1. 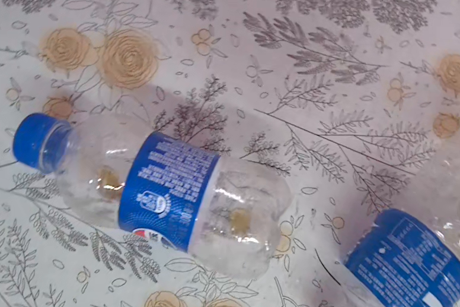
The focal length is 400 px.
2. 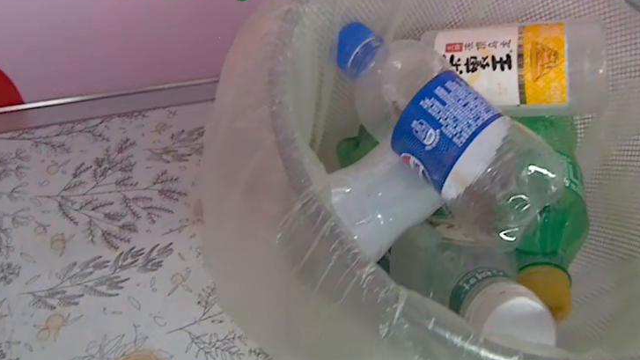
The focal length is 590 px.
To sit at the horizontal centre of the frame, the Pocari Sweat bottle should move left.
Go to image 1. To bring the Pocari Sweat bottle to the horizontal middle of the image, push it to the right.
